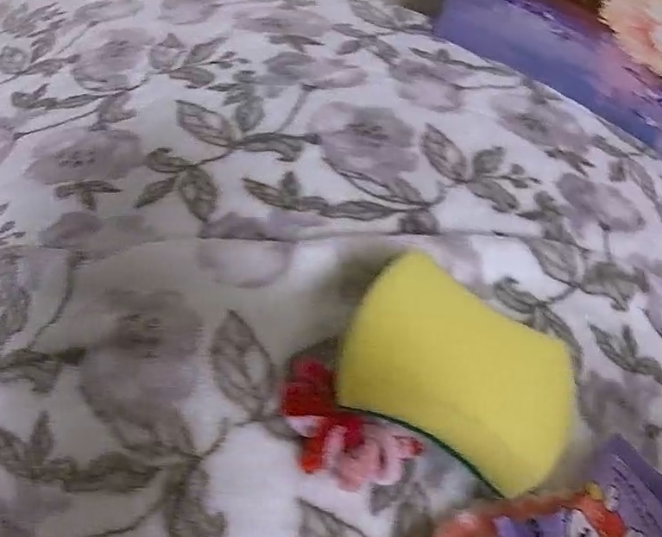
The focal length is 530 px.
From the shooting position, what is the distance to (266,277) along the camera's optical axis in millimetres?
248

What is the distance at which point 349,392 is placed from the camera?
18.6cm

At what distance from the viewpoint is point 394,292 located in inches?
7.80

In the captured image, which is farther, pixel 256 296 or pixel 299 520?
pixel 256 296

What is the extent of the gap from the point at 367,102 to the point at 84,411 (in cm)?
25.4

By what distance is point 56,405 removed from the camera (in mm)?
205

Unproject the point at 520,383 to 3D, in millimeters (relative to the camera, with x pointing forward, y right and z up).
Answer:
(188, 72, -40)

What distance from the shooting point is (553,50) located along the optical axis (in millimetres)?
369

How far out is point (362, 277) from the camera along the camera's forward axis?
25.3cm

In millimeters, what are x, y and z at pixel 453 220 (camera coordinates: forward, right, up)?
(288, 67, 29)

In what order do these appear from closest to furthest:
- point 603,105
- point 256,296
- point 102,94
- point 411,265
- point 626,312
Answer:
point 411,265
point 256,296
point 626,312
point 102,94
point 603,105

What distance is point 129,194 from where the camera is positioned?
0.908 feet

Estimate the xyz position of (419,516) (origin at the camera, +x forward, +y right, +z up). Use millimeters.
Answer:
(195, 37, -99)

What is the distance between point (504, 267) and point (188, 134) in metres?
0.195

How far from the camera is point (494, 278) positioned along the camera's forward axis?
0.266 meters

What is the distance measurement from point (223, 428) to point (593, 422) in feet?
0.573

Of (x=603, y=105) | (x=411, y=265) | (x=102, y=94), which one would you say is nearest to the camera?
(x=411, y=265)

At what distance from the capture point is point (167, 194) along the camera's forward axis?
0.914 ft

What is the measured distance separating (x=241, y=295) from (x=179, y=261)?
0.035m

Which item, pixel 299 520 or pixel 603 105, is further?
pixel 603 105

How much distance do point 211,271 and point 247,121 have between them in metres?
0.118

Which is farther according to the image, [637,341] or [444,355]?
[637,341]

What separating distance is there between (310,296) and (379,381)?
0.074 metres
